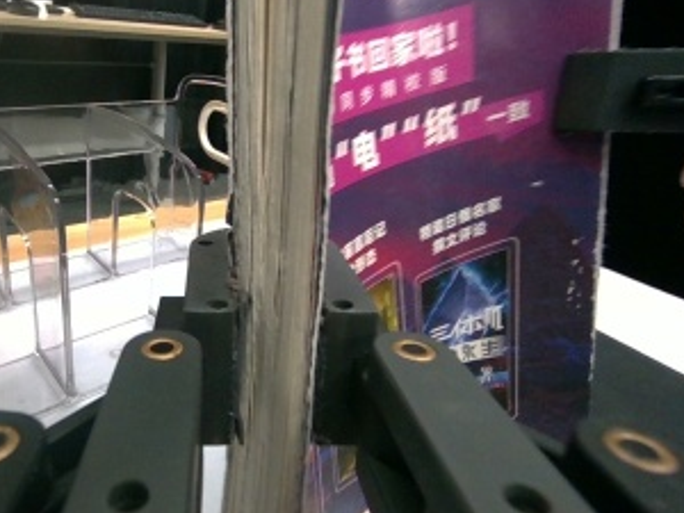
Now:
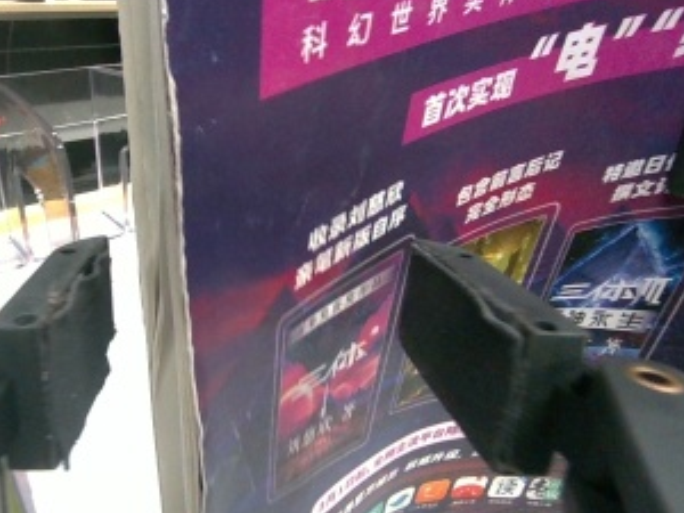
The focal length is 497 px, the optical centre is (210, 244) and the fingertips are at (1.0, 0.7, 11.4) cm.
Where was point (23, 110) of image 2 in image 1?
[16, 153]
